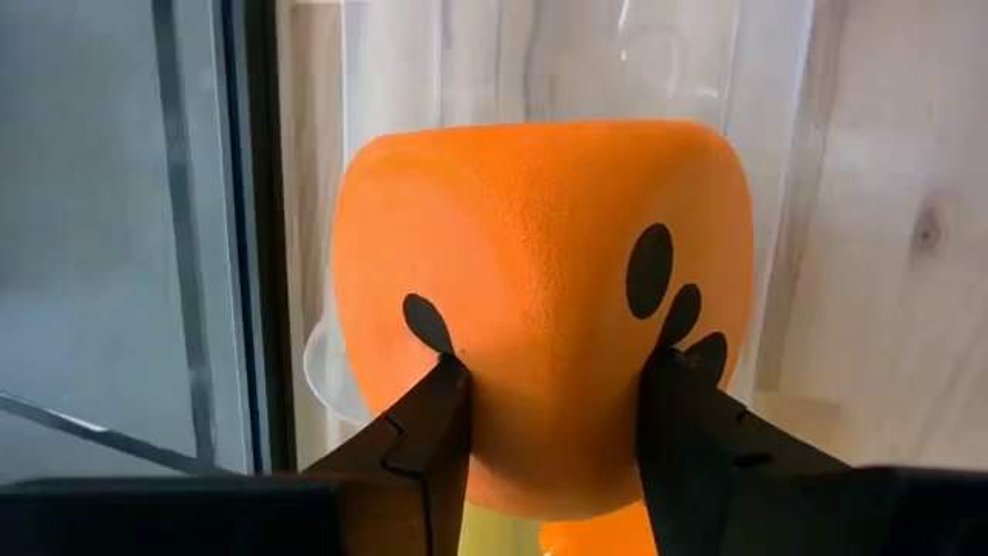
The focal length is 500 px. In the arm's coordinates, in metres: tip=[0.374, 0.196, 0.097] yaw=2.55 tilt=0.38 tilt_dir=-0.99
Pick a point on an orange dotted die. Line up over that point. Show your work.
Orange dotted die: at (530, 233)
Going straight down, the gripper lands at: (544, 370)
Gap right in the image ≈ 0.003 m
Gap up in the image ≈ 0.032 m
Image right, in the arm's axes = (cos(yaw), sin(yaw)) = (cos(2.55), sin(2.55)) = (-0.830, 0.558)
Image up, in the arm's axes = (-sin(yaw), cos(yaw)) = (-0.558, -0.830)
Move = gap right · image right + gap up · image up = 0.003 · (-0.830, 0.558) + 0.032 · (-0.558, -0.830) = (-0.020, -0.025) m
Goal = tip + move = (0.374, 0.196) + (-0.020, -0.025) = (0.354, 0.171) m
Distance to move = √((-0.020)² + (-0.025)²) = 0.032 m
Lined up already (within 0.02 m)? 0.032 ≥ 0.02, so no
